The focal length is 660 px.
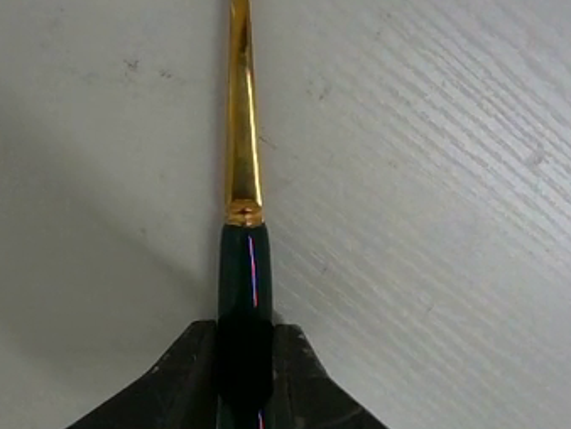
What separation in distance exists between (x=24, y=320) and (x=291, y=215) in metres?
0.064

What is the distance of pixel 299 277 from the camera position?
14.9 cm

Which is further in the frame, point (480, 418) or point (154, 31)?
point (480, 418)

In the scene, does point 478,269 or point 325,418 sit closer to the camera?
point 325,418

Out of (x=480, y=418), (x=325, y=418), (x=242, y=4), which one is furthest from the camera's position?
(x=480, y=418)

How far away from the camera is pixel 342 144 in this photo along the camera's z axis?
14.4cm

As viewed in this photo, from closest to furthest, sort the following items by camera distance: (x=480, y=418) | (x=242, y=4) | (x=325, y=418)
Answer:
(x=325, y=418) → (x=242, y=4) → (x=480, y=418)

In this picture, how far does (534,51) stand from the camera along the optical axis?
144mm

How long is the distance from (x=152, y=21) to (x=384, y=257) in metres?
0.070

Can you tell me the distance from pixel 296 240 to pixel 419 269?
0.096 feet

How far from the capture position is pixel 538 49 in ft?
0.471

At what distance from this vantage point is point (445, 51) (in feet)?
0.466

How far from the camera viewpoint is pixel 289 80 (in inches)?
5.53

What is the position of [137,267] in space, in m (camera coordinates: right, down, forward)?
(-0.033, 0.012, 0.145)

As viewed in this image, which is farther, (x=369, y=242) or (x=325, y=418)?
(x=369, y=242)

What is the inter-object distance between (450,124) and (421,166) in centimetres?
1.1

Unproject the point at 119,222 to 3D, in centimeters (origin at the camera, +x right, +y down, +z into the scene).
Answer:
(-3.6, 0.2, 14.3)

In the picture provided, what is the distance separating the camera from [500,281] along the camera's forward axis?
0.153 metres

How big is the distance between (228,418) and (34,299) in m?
0.050

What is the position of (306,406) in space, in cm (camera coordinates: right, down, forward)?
(0.3, 2.7, 9.1)

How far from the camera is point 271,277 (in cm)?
14.3

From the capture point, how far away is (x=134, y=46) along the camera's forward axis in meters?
0.137
